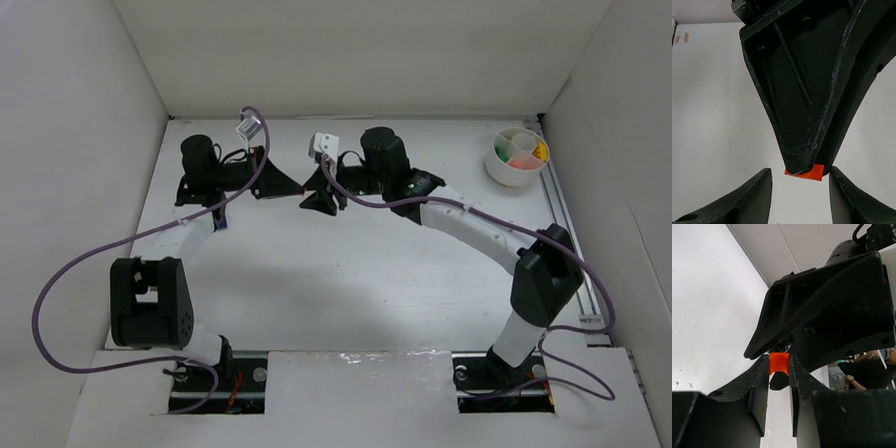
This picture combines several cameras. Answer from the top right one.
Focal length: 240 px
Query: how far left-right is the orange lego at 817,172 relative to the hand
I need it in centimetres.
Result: 1.0 centimetres to the right.
